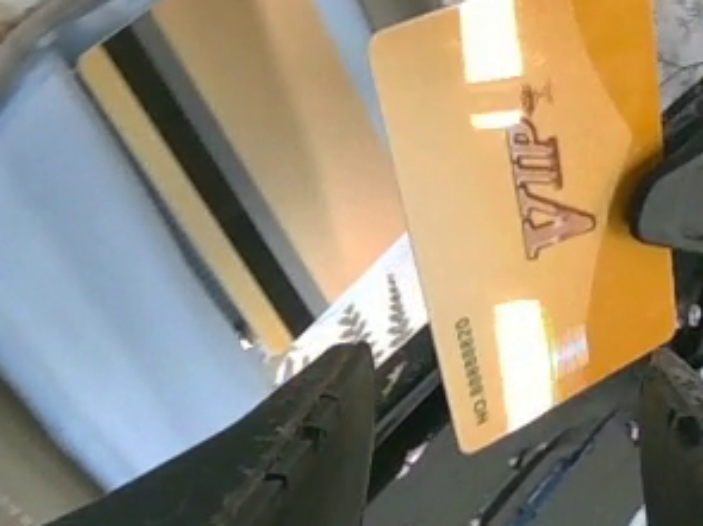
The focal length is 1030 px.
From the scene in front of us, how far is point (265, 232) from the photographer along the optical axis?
0.24 metres

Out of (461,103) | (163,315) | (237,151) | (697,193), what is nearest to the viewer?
(461,103)

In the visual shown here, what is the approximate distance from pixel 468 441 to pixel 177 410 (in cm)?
5.7

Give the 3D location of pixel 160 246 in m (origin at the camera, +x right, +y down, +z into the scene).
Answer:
(-0.038, -0.004, 0.218)

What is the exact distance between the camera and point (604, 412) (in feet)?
1.29

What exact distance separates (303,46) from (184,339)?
2.83 inches

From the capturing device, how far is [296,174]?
24.4 cm

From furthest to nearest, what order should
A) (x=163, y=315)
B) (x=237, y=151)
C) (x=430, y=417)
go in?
(x=430, y=417), (x=237, y=151), (x=163, y=315)

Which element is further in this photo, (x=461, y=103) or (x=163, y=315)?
(x=163, y=315)

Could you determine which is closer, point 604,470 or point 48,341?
point 48,341

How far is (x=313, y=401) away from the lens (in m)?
0.12

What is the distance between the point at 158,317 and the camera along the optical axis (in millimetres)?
209

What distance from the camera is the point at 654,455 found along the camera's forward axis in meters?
0.12

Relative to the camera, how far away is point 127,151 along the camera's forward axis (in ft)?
0.70

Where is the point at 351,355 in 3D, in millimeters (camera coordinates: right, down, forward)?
(0, 13, 141)

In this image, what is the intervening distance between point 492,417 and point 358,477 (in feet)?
0.21

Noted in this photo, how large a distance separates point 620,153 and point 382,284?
0.398 ft

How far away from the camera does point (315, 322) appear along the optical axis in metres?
0.26

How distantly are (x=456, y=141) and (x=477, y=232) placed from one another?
17mm

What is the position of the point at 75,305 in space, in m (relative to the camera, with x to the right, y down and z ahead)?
(-0.047, 0.007, 0.187)

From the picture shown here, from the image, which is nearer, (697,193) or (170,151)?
(697,193)

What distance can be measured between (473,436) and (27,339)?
0.08 m

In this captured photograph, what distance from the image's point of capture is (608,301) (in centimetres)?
19.3
